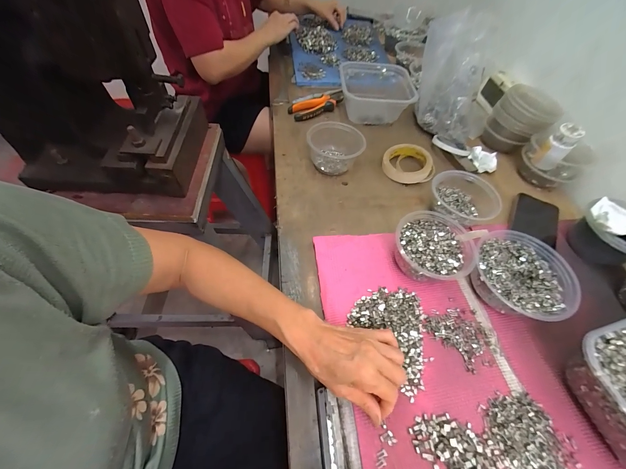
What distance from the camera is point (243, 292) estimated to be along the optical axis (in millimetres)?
332

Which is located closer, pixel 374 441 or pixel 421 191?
pixel 374 441

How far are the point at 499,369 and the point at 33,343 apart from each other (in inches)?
19.12

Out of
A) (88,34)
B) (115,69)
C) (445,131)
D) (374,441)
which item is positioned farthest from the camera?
(445,131)

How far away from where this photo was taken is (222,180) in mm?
793

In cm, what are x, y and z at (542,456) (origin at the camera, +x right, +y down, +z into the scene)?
(25.6, 24.8, 29.5)

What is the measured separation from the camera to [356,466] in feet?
0.943

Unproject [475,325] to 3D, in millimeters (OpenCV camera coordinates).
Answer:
(233, 131, 381)

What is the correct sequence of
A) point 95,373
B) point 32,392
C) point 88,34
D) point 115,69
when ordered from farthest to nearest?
point 115,69 > point 88,34 > point 95,373 > point 32,392

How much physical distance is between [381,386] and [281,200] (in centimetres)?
34.2

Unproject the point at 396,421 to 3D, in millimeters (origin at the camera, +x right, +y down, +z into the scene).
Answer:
(98, 220, 311)

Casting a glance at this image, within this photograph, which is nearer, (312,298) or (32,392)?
(32,392)

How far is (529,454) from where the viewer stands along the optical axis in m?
0.296

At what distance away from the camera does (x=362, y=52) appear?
2.661 ft

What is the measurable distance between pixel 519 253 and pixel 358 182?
0.965ft

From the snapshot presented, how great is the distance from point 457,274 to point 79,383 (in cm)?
42.4

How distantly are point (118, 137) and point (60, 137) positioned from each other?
93mm

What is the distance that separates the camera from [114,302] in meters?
0.262

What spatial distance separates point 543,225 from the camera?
1.873 ft

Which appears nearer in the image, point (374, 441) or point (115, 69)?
point (374, 441)

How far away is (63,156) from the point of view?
499 millimetres

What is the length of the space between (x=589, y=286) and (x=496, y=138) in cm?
35.1

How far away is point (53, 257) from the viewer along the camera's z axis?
20.3 centimetres
